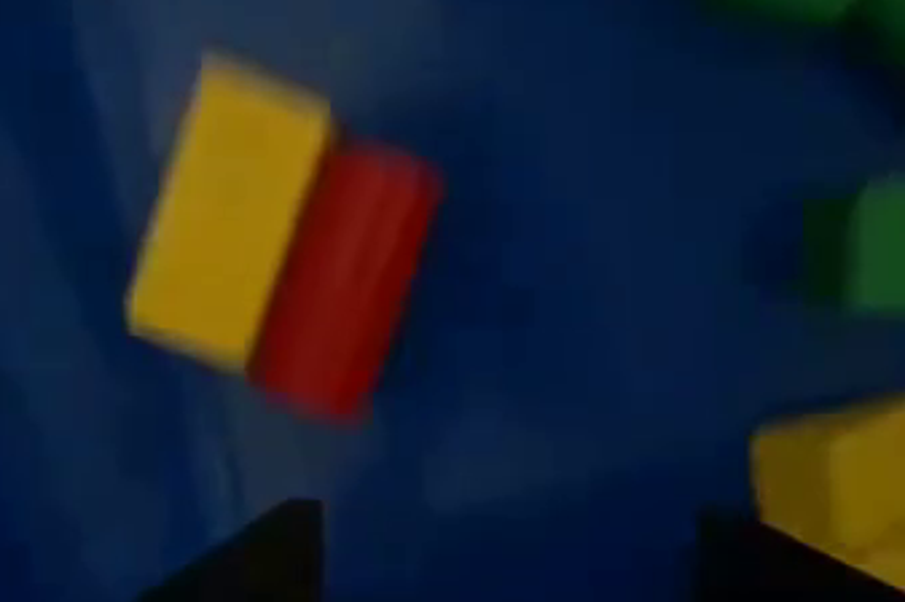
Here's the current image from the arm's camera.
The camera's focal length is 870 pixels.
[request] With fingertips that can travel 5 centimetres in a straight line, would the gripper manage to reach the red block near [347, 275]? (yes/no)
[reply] No.
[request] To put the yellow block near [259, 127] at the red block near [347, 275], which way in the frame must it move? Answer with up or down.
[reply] down
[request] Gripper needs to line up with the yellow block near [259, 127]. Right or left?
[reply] left
